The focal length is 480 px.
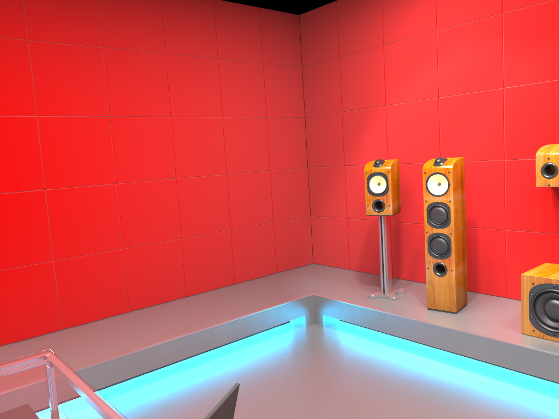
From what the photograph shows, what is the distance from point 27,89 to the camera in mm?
3226

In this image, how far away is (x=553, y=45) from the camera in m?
3.09

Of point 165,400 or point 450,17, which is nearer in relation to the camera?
point 165,400

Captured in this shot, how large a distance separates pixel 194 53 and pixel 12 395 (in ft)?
10.3

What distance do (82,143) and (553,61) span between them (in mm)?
3224

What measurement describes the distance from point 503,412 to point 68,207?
3000 mm

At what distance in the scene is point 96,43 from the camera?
351 centimetres

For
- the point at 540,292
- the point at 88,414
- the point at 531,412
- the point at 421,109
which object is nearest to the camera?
the point at 88,414

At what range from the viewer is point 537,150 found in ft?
10.6

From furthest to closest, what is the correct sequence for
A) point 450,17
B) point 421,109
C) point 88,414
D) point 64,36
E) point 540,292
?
point 421,109
point 450,17
point 64,36
point 540,292
point 88,414

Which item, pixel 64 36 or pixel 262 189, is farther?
pixel 262 189

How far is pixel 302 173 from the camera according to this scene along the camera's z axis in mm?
4883

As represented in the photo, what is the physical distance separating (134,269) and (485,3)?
322cm

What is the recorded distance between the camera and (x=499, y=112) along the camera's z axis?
11.1 ft

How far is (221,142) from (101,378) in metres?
2.19

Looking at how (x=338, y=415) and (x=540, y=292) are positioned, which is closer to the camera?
(x=338, y=415)

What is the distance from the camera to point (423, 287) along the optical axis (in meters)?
3.93

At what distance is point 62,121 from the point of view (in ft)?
11.1

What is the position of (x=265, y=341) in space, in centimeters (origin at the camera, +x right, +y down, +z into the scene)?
(-10, 99, 364)

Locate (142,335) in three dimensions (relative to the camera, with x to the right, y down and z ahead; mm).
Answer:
(-908, 839, 3215)

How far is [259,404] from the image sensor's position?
272cm

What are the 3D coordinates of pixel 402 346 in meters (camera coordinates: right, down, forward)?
(0.86, 0.96, 3.40)

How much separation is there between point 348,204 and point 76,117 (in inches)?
96.7
